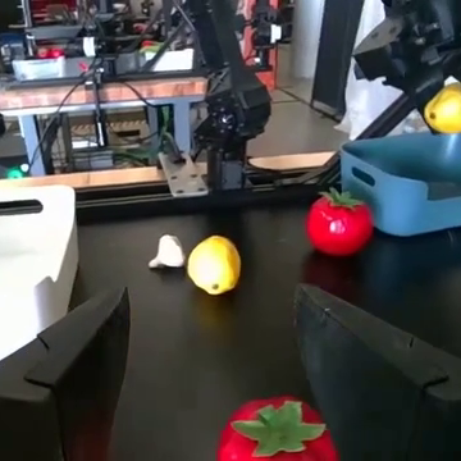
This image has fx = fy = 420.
Cutting the photo along a vertical line between the lemon at (215, 263) and the red tomato at (339, 219), which half, right or left, would the lemon at (215, 263) end up in? -> left
Suppose the image is cut down the middle and the two halves trade places. Would the white basket at (18, 247) then sit in the left-hand half? -> no
Is it untrue that the red tomato at (339, 219) is not left of the lemon at (215, 263)? -> no
If a curtain were drawn across the photo starting from the left edge, would the white basket at (18, 247) be hidden before the centre is? -> yes
